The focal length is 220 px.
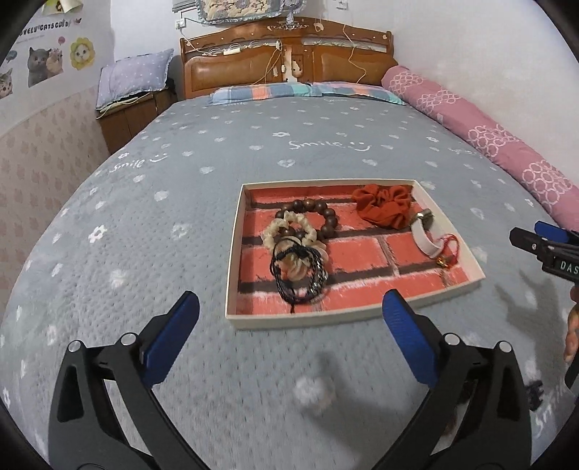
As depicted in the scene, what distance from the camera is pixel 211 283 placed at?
0.862 feet

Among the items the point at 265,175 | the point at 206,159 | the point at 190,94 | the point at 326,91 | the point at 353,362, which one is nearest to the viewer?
the point at 353,362

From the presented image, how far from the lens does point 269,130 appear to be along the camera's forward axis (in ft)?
2.26

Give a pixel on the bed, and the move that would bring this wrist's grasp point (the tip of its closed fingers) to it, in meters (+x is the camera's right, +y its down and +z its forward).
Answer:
(163,188), offset (-0.279, -0.128, 0.304)

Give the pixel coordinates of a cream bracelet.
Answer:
(286, 231)

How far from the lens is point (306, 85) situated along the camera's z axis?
1.20 metres

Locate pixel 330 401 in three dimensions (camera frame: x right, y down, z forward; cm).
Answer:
(3.9, 16.2, 16.3)

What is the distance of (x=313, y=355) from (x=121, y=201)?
496mm

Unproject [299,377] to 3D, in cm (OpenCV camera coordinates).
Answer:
(1.0, 14.3, 18.3)

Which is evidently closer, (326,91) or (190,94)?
(326,91)

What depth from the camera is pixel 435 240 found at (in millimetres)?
300

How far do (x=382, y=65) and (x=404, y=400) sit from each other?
2.03m

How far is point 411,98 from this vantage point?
1130 mm

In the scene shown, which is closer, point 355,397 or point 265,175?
point 355,397

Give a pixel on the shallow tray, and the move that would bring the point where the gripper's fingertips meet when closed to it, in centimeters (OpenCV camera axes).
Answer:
(233, 253), offset (-6.7, -0.7, 13.6)

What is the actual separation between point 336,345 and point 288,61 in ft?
5.95

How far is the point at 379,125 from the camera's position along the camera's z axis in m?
0.77

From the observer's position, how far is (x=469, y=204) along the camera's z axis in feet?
1.26

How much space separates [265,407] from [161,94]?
6.018 feet

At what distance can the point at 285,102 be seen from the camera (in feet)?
3.43
